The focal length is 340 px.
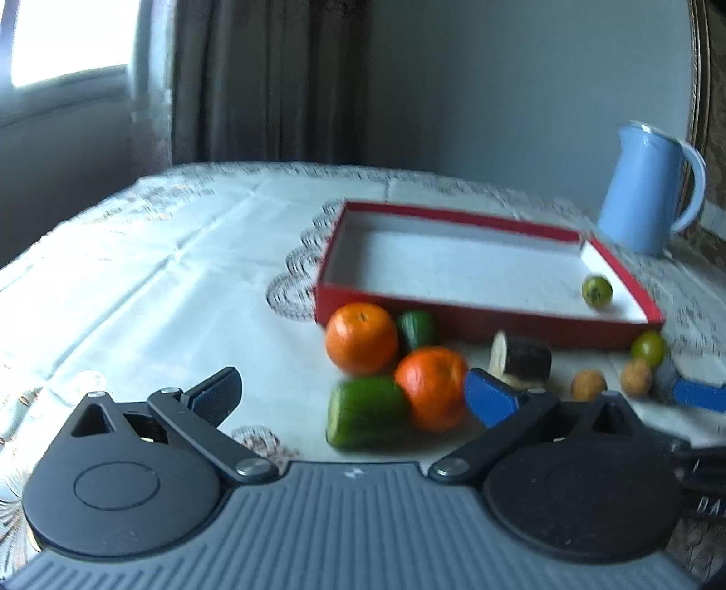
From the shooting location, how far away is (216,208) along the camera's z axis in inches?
16.41

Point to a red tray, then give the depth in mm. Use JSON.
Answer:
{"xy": [453, 320], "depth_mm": 214}

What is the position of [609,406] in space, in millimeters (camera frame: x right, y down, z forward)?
(75, 35, 74)

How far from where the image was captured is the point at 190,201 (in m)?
0.442

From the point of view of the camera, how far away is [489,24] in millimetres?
883

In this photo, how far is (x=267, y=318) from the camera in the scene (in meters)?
0.236

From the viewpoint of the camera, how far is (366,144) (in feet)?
4.249

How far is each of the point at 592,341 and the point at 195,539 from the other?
277 mm

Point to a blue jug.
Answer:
[644, 191]

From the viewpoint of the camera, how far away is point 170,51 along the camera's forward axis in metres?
0.532

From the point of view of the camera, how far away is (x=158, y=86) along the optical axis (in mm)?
578

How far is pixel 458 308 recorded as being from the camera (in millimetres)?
208

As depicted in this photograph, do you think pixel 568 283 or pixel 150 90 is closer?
pixel 568 283

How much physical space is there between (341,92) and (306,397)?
1.252 meters

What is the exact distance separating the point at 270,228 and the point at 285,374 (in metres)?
0.218

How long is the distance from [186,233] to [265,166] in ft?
1.040

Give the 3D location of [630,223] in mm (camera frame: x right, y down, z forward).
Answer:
(478, -113, 435)

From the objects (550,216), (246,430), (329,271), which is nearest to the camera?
(246,430)

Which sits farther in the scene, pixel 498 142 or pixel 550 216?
pixel 498 142
